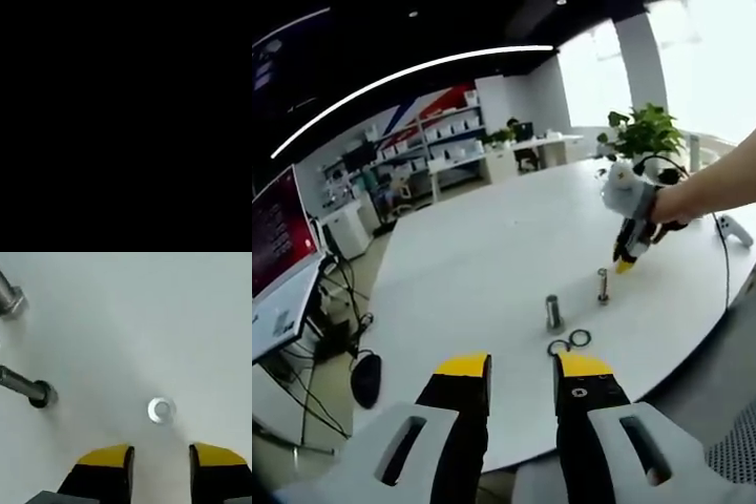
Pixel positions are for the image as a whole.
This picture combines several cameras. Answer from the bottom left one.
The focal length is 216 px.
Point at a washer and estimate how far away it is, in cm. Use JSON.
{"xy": [160, 410], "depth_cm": 14.0}
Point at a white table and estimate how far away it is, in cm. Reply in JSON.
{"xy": [239, 259], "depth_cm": 19.7}
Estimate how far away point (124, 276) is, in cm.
18.1
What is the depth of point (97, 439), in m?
0.131
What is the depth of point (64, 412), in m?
0.136
